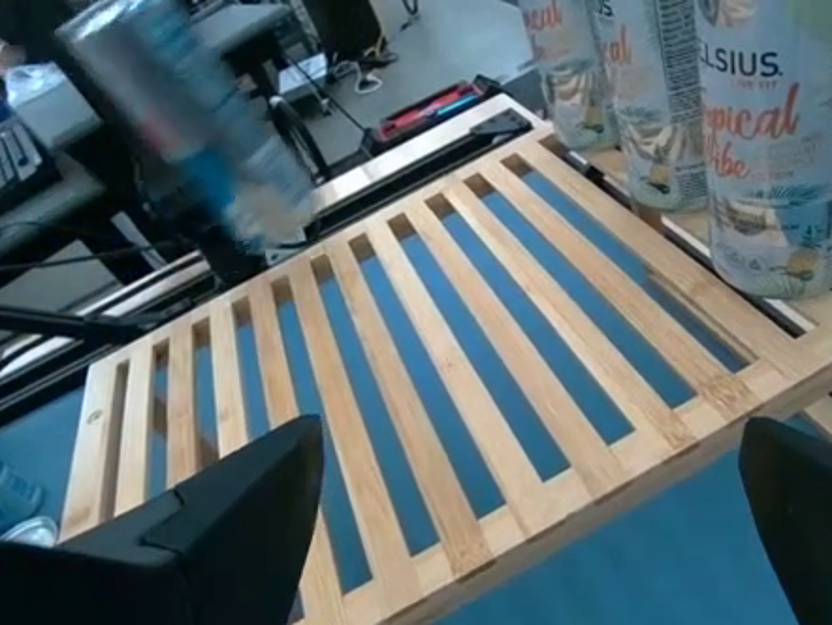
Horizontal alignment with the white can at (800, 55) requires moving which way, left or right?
Right
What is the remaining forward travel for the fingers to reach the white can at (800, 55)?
3.5in
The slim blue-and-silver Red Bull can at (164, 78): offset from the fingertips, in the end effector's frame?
Left 6.4in, up 2.9in, forward 8.4in
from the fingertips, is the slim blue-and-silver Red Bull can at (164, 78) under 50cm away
Yes
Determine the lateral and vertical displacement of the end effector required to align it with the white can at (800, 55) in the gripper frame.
Right 3.0in, up 2.8in
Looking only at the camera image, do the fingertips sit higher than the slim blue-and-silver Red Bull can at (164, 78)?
No
